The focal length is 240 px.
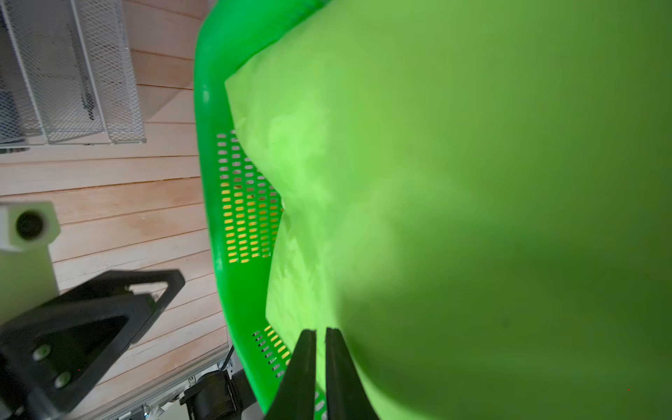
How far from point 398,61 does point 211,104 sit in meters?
0.185

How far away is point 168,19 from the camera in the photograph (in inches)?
16.45

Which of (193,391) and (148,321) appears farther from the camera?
(193,391)

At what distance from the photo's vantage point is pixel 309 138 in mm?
94

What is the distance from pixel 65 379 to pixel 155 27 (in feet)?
1.639

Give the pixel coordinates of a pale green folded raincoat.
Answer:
[400, 163]

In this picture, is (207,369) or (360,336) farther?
(207,369)

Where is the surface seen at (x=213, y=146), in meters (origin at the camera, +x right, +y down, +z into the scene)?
(-0.104, -0.053, 0.217)

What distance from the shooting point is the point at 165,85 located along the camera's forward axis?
453 millimetres

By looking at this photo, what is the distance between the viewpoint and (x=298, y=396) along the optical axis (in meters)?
0.063

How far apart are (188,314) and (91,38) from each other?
2.078 feet

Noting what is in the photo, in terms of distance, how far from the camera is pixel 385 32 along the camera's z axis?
67 millimetres

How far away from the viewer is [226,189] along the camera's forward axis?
236mm

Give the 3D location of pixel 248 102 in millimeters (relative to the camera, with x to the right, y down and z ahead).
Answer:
(-46, -59, 140)

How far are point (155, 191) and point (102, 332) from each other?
43.5cm

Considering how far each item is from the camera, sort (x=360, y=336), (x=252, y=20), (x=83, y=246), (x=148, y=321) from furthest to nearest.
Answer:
(x=83, y=246)
(x=148, y=321)
(x=252, y=20)
(x=360, y=336)

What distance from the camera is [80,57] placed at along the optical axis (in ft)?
1.190

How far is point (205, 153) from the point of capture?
217mm
